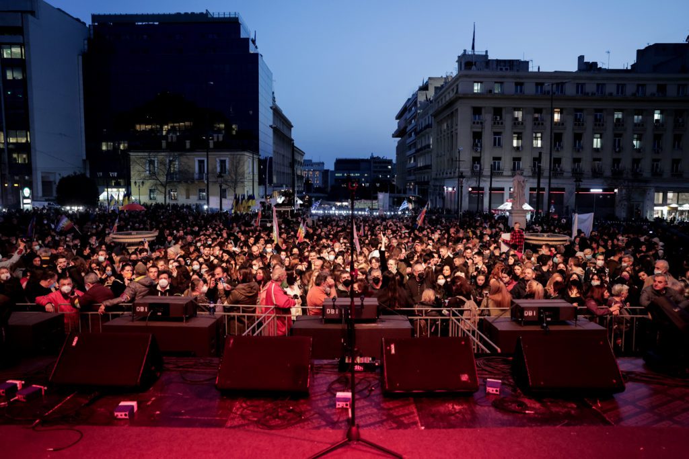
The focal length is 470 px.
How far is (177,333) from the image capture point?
24.5 feet

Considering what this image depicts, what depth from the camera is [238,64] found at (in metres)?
79.5

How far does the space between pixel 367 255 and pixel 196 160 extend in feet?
211

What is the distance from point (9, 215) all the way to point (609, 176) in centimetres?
6536

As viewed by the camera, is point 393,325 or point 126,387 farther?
point 393,325

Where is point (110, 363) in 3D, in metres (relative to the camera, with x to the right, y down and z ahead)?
(-3.25, 1.86, 6.50)

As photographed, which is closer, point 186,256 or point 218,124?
point 186,256

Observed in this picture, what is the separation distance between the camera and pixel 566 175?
200 feet

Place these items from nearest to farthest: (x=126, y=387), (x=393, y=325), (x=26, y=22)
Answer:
(x=126, y=387)
(x=393, y=325)
(x=26, y=22)

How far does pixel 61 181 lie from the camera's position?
57062 mm

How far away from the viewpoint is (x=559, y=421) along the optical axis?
18.8 feet

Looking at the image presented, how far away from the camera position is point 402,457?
195 inches

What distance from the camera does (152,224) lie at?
28453 millimetres

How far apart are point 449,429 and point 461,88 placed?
193 ft

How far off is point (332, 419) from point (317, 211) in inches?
1700

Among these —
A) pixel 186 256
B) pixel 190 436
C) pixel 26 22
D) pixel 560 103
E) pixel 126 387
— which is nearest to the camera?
pixel 190 436

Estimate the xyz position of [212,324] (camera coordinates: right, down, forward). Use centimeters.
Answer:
(-215, 156, 763)

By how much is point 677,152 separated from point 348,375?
230 ft

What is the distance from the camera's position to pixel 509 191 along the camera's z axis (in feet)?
198

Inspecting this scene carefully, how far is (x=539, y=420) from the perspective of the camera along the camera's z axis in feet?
18.9

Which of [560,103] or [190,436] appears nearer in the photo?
[190,436]

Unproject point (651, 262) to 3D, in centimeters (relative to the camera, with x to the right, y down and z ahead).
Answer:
(898, 96, 1369)

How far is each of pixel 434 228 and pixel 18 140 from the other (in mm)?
75523
